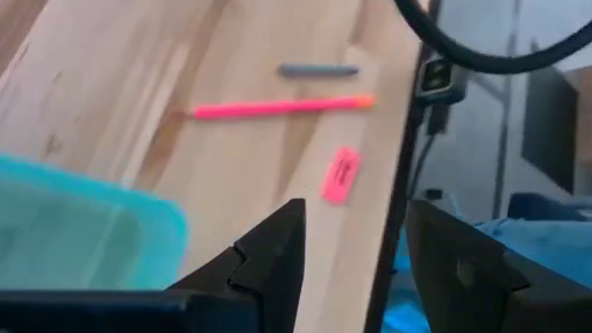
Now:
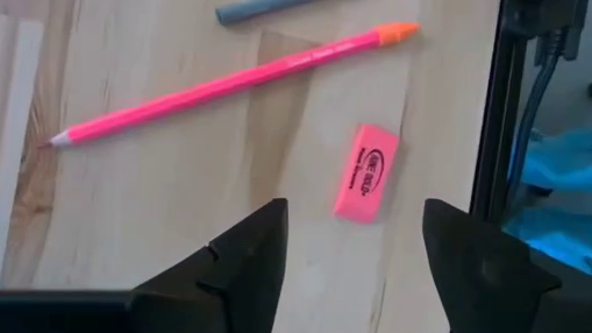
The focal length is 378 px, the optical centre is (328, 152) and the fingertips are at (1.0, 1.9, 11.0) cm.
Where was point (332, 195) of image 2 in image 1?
[322, 183]
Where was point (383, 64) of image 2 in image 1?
[354, 117]
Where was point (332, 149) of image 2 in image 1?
[326, 156]
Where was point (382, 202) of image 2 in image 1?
[348, 192]
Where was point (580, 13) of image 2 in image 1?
[446, 116]
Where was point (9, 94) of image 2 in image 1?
[163, 80]
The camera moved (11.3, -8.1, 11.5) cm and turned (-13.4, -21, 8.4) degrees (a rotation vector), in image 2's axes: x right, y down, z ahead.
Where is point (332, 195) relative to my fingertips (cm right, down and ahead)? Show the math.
Same point in image 1: (322, 183)
Lens distortion: small
With the camera's turn undone = (322, 183) rotated by (13.4, 21, -8.4) degrees = (465, 82)
Parallax in x = 465 - 332 = 133 px
Pixels from centre = 465 - 328 = 137 px
Depth = (focal length * move right - pixels from centre * move ahead) / parallax = (378 * 11.3 - 137 * 11.5) / 133 = (4271.4 - 1575.5) / 133 = 2695.9 / 133 = 20.3 cm
Right of the camera = (x - centre x) * depth / focal length = (332 - 328) * 20.3 / 378 = 0.2 cm
Down from the camera = (y - centre y) * depth / focal length = (195 - 152) * 20.3 / 378 = 2.3 cm
Offset = (right, down, depth) - fingertips = (0.2, 2.3, 20.3) - (1.0, 1.9, 11.0) = (-0.8, 0.4, 9.3) cm
Would the fingertips close on that exact spot? no
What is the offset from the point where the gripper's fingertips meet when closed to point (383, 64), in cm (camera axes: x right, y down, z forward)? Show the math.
Same point in image 1: (354, 117)
Lens distortion: small
With the camera's turn undone = (354, 117) rotated by (13.4, 21, -8.4) degrees = (496, 0)
Parallax in x = 496 - 383 = 113 px
Pixels from centre = 496 - 328 = 168 px
Depth = (focal length * move right - pixels from centre * move ahead) / parallax = (378 * 11.3 - 168 * 11.5) / 113 = (4271.4 - 1932) / 113 = 2339.4 / 113 = 20.7 cm
Right of the camera = (x - centre x) * depth / focal length = (383 - 328) * 20.7 / 378 = 3.0 cm
Down from the camera = (y - centre y) * depth / focal length = (64 - 152) * 20.7 / 378 = -4.8 cm
Offset = (right, down, depth) - fingertips = (3.0, -4.8, 20.7) - (1.0, 1.9, 11.0) = (2.0, -6.7, 9.7) cm
Would the fingertips close on that exact spot? no
